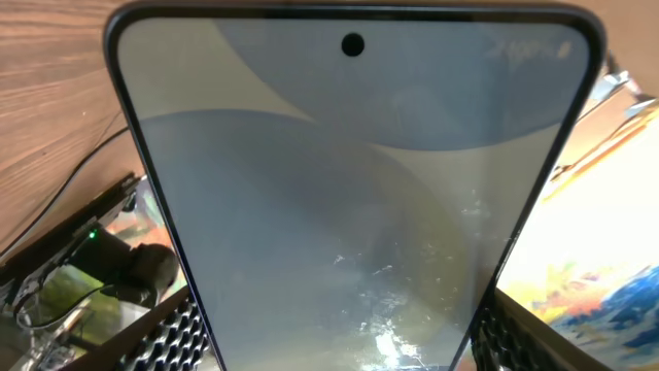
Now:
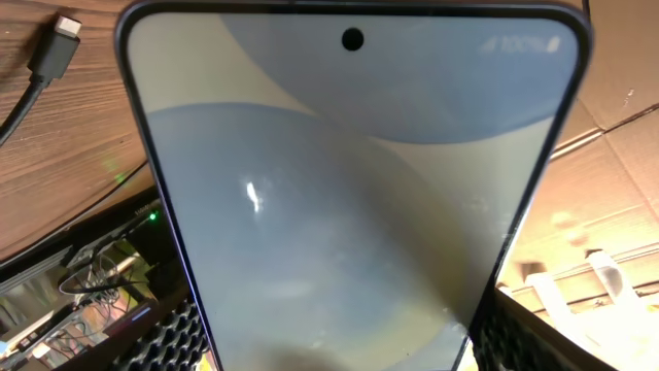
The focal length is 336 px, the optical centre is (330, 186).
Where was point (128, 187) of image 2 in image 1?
[56, 210]
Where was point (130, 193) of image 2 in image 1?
[60, 218]
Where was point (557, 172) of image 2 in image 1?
hidden
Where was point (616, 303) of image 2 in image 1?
hidden
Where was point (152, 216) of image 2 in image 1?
[92, 235]
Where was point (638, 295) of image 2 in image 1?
hidden
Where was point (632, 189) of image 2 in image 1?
hidden
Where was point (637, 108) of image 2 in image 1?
hidden
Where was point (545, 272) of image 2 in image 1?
hidden
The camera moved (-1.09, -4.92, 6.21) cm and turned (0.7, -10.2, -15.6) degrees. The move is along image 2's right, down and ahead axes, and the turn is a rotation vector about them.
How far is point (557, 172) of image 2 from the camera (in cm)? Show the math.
Same point in image 1: hidden, so can't triangulate
Depth by eye ≈ 78.1 cm
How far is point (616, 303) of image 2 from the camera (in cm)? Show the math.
Same point in image 1: hidden, so can't triangulate
Depth by eye ≈ 85.0 cm
